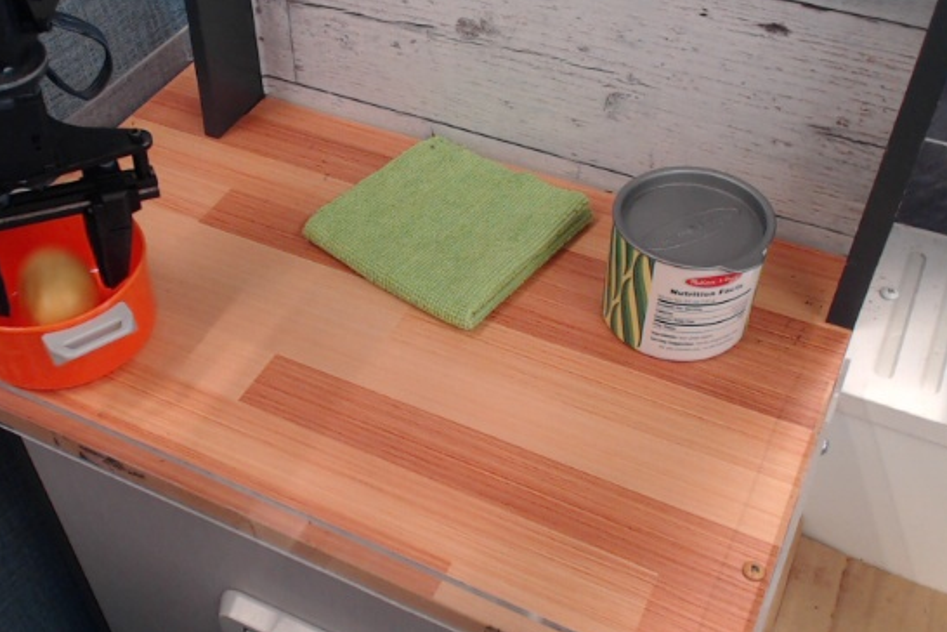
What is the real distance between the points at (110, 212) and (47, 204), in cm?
2.5
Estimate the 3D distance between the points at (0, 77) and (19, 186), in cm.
4.8
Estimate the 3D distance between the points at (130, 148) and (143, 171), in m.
0.015
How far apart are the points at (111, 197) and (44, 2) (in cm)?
8.2
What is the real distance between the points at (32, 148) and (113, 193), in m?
0.038
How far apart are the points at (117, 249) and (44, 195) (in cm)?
3.6
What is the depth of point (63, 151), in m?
0.419
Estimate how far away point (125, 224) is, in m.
0.437
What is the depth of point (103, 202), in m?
0.426
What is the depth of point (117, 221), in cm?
43.4
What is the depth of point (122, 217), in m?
0.434
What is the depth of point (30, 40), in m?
0.383
